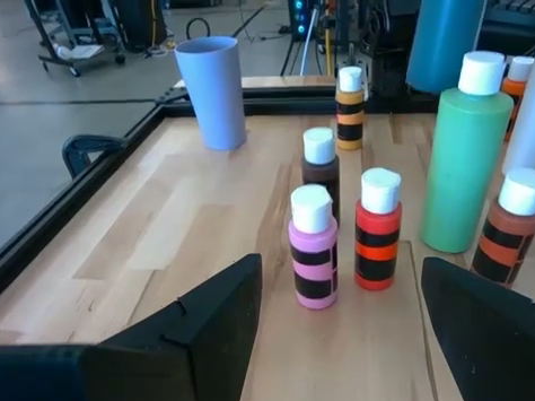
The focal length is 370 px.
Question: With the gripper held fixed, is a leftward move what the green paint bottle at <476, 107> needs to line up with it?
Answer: Yes

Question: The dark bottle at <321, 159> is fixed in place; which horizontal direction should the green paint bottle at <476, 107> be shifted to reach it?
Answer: Left

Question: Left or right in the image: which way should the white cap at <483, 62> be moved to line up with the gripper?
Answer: Left

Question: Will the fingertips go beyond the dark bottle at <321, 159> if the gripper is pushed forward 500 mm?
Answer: Yes

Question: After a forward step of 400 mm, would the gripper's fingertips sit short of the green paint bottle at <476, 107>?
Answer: No

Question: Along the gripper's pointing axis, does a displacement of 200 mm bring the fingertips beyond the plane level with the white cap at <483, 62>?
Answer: Yes

